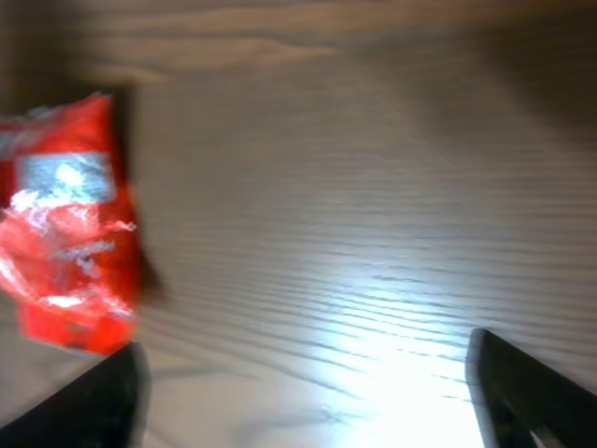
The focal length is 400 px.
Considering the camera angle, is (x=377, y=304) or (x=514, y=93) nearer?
(x=514, y=93)

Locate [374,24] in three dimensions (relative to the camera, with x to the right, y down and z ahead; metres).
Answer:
(0.034, -0.089, 0.180)

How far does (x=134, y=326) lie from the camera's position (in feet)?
0.908

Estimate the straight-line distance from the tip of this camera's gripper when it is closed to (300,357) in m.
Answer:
0.136

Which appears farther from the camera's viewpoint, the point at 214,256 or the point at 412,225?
the point at 214,256

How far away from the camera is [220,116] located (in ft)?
0.727

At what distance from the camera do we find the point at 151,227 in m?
0.256

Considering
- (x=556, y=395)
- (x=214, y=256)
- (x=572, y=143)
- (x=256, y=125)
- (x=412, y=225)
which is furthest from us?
(x=214, y=256)

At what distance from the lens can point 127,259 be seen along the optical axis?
0.257m

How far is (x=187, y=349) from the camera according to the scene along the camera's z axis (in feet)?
0.854

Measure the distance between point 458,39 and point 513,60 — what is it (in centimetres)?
2.3

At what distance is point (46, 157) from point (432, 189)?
0.213 m

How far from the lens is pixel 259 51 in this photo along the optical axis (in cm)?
20.5

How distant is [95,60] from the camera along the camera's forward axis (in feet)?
0.832

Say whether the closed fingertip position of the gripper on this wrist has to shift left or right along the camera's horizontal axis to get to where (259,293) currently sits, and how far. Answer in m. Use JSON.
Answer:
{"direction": "left", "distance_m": 0.022}

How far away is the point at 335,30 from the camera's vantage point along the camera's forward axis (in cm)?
18.8

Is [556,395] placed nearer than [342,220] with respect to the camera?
Yes

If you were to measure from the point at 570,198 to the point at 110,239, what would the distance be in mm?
241

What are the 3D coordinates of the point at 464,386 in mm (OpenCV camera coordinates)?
(78, 76, 189)

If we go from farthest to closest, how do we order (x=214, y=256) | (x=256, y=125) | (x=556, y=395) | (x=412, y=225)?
(x=214, y=256), (x=256, y=125), (x=412, y=225), (x=556, y=395)

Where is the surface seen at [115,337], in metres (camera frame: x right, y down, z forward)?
(-0.121, 0.075, 0.265)

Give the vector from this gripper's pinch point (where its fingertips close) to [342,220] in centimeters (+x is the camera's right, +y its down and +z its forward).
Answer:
(2.2, -3.6, 10.7)

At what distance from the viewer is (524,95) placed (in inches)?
6.32

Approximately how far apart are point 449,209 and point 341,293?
68 millimetres

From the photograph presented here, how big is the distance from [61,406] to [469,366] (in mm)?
174

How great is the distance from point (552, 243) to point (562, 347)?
45mm

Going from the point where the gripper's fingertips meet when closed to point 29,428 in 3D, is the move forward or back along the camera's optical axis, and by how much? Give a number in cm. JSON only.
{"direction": "back", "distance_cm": 3.6}
